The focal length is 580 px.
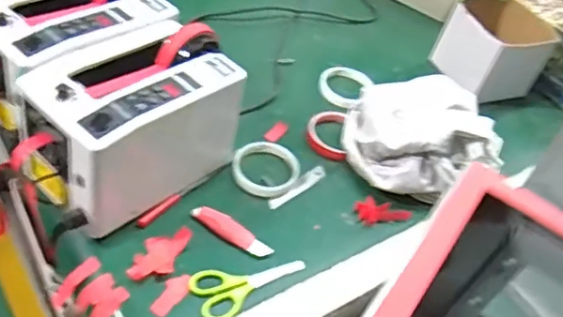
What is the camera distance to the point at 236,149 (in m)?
0.766

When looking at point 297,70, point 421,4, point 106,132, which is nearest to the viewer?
point 106,132

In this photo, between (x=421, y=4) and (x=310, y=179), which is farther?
(x=421, y=4)

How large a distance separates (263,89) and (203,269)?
338mm

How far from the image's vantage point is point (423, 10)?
3.708 feet

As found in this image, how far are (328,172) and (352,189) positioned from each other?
0.043 meters

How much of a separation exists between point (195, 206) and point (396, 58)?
503 millimetres

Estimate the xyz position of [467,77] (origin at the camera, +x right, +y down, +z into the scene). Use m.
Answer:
(0.304, -0.133, 0.950)

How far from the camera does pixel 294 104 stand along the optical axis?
0.875 m

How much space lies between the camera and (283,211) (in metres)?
0.726

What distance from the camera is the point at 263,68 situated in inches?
36.08

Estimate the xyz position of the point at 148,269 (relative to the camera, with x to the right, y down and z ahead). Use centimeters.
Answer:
(-14.2, 11.9, 61.9)

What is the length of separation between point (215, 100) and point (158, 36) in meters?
0.165

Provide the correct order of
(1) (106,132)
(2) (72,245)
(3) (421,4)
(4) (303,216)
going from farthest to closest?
(3) (421,4)
(4) (303,216)
(2) (72,245)
(1) (106,132)

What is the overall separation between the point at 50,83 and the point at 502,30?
0.756 metres

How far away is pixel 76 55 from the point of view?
24.85 inches

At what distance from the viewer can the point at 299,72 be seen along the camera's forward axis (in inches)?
36.74

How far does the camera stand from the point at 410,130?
2.472 ft

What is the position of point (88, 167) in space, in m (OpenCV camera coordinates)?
(-0.189, 0.009, 0.571)

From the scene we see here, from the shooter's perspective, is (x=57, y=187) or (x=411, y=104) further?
(x=411, y=104)

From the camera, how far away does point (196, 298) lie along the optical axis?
0.613 metres

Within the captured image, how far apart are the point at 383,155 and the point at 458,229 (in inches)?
16.96

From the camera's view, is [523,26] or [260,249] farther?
[523,26]
